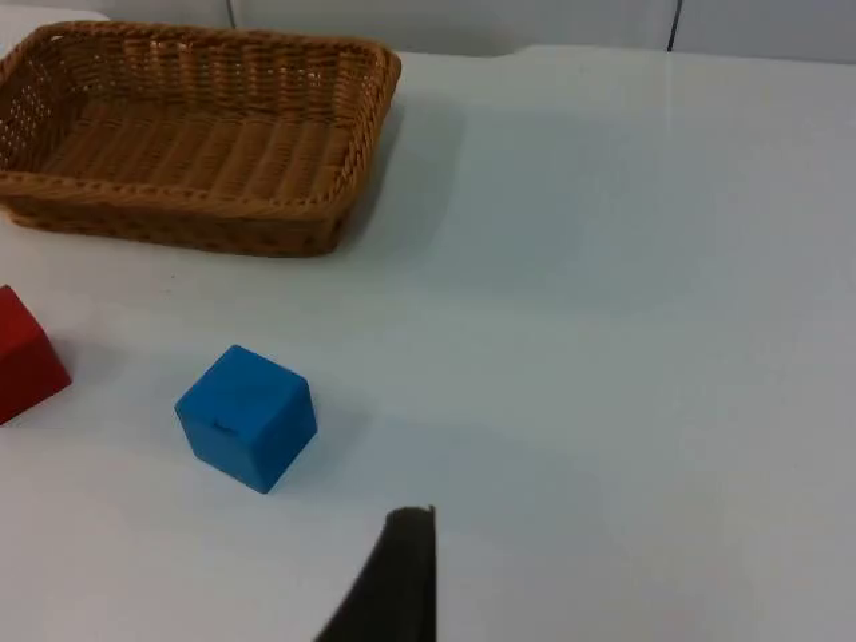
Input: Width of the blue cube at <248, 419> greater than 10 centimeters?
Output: No
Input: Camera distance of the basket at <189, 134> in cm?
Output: 63.2 centimeters
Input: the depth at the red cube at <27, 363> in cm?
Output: 46.0 centimeters
